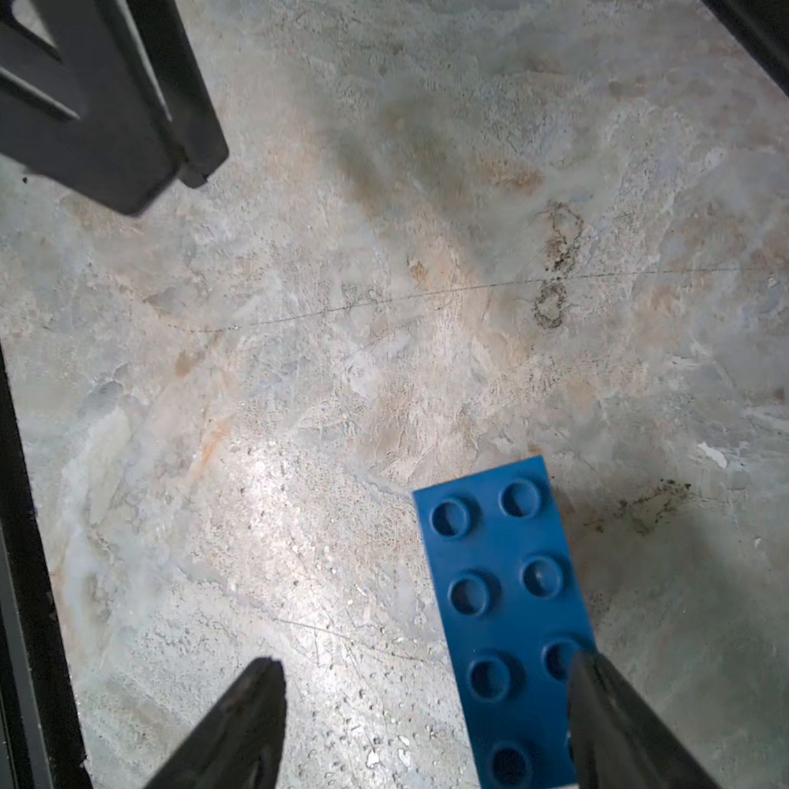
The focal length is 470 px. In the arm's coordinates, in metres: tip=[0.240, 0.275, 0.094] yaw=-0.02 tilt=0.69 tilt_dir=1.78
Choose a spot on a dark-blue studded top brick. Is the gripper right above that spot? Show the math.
Dark-blue studded top brick: at (494, 542)
Spot straight below the gripper: (460, 606)
Error right in the image ≈ 0.015 m
Error up in the image ≈ 0.025 m
Image right, in the arm's axes = (cos(yaw), sin(yaw)) = (cos(-0.02), sin(-0.02)) = (1.000, -0.020)
Image up, in the arm's axes = (-sin(yaw), cos(yaw)) = (0.020, 1.000)
Move = error right × image right + error up × image up = 0.015 × (1.000, -0.020) + 0.025 × (0.020, 1.000) = (0.015, 0.025) m
Goal = tip + move = (0.240, 0.275) + (0.015, 0.025) = (0.255, 0.300) m
Length of the move = √(0.015² + 0.025²) = 0.029 m
Lined up (within 0.02 m)? 0.029 ≥ 0.02, so no
